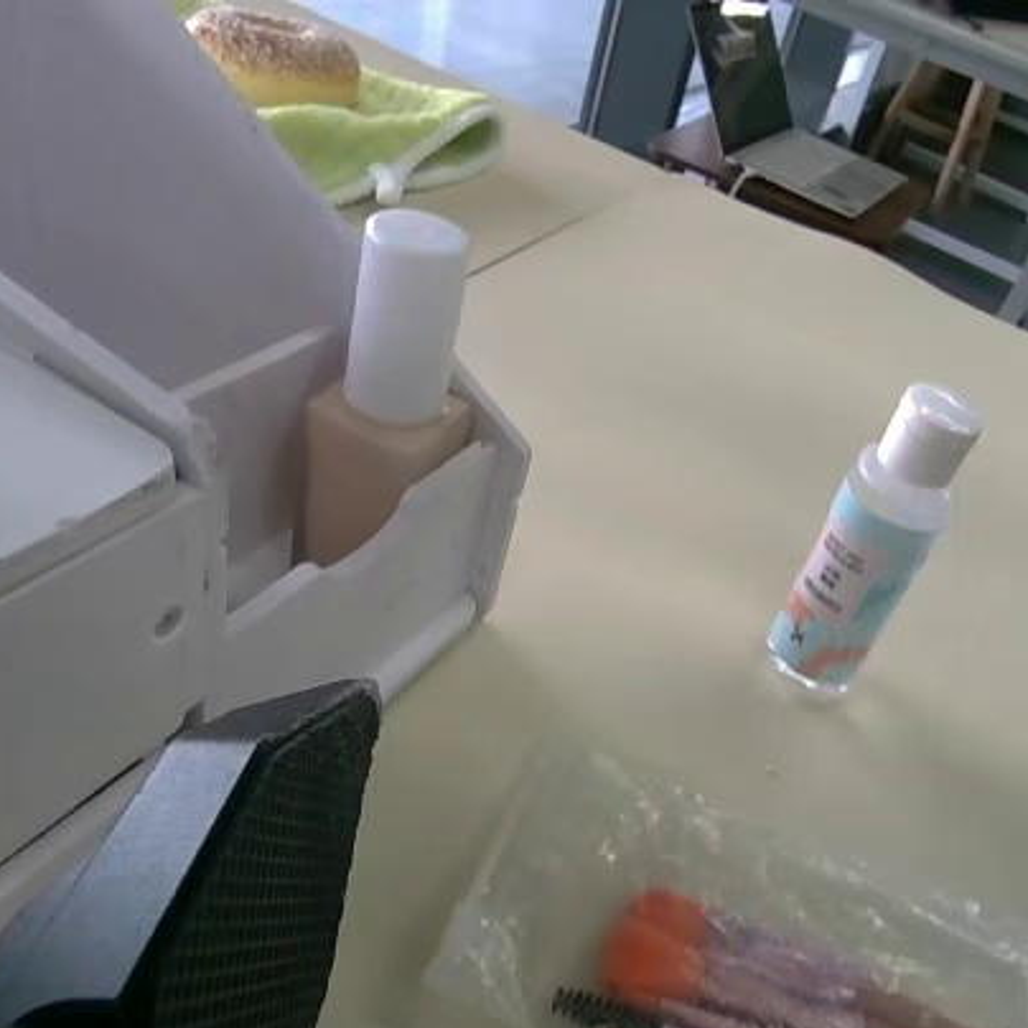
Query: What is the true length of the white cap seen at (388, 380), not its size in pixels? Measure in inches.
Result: ~2 in
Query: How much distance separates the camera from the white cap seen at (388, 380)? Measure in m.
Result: ~0.24 m
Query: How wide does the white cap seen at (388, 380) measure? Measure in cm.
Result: ~2 cm
